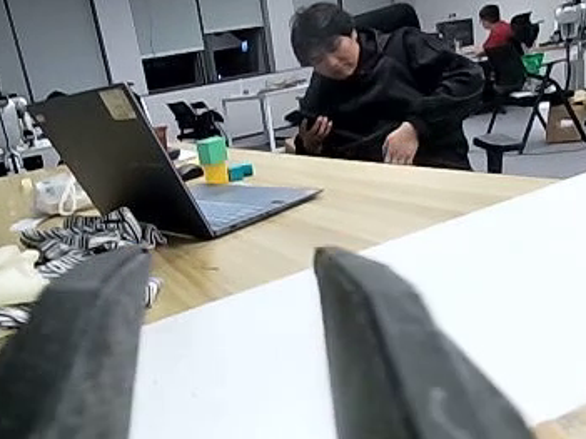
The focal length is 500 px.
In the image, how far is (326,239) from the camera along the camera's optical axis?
23.57 inches

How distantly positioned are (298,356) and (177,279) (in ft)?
0.74

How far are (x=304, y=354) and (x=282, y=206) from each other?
1.342 ft

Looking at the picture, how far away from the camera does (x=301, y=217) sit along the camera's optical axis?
69.4cm

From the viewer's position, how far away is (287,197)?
0.78m

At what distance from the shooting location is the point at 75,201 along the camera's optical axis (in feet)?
3.11

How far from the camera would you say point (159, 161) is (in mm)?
632

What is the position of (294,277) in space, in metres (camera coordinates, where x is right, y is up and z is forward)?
(0.001, -0.054, 0.468)

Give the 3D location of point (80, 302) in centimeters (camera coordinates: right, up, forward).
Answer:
(-3.1, -1.2, 7.0)

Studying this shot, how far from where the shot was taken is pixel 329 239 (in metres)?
0.60

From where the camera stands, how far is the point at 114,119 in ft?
2.08

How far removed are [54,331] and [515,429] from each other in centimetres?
5.7

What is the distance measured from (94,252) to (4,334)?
233 mm

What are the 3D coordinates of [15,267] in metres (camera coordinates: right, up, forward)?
(-0.243, -0.043, 0.415)

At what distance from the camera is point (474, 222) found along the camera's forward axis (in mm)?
553

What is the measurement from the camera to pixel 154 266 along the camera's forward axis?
58.5cm
